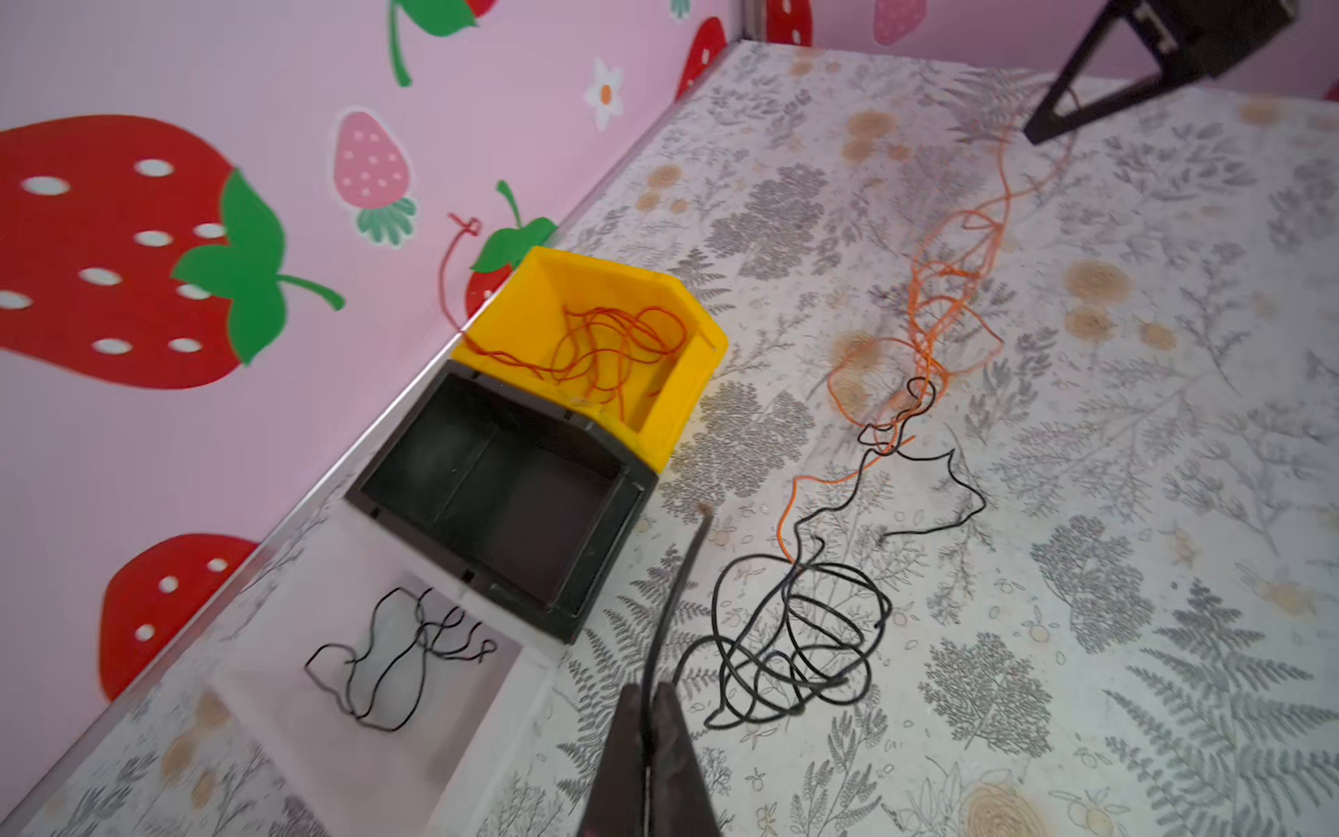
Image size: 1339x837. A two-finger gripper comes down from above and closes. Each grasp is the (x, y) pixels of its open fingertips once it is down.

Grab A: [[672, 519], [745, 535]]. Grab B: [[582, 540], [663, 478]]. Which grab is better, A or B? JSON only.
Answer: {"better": "A", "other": "misses"}

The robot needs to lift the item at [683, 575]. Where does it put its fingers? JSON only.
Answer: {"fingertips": [[669, 532], [731, 557]]}

